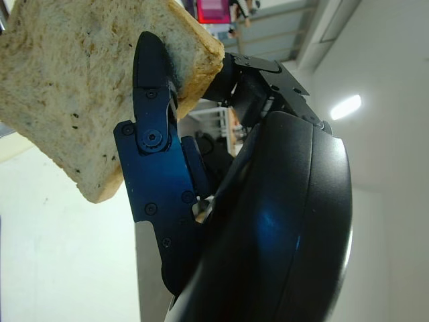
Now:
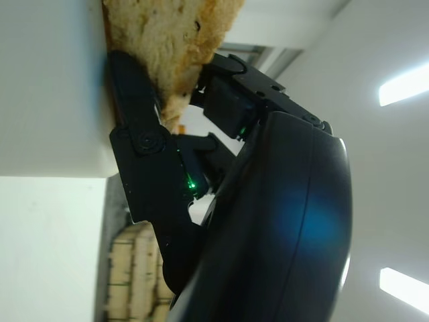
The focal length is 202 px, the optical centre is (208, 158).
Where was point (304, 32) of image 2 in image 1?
out of view
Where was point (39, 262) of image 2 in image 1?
[55, 245]
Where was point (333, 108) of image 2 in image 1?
[422, 51]
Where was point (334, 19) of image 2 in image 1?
out of view
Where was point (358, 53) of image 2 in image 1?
out of view
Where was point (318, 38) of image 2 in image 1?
out of view
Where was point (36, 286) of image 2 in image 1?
[55, 263]
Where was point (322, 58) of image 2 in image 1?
out of view
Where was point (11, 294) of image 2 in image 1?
[26, 269]
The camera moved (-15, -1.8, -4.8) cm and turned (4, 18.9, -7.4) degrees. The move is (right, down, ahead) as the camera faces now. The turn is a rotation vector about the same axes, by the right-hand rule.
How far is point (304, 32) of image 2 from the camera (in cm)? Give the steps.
Match in image 1: out of view, so can't triangulate
Depth ≈ 326.7 cm
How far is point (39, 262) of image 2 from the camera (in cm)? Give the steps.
Match in image 1: (55, 245)
Lens distortion: small
With the camera's turn undone = (55, 245) rotated by (-4, -18.9, 7.4) degrees = (-123, 270)
Shift in x = -123 - 39 = -162 px
Pixels from centre = -123 - 208 = -331 px
Depth = (focal length · move right - pixels from centre · move ahead) / shift = (202 · (-15) - (-331) · (-4.8)) / (-162) = (-3030 - 1588.8) / (-162) = -4618.8 / (-162) = 28.5 cm
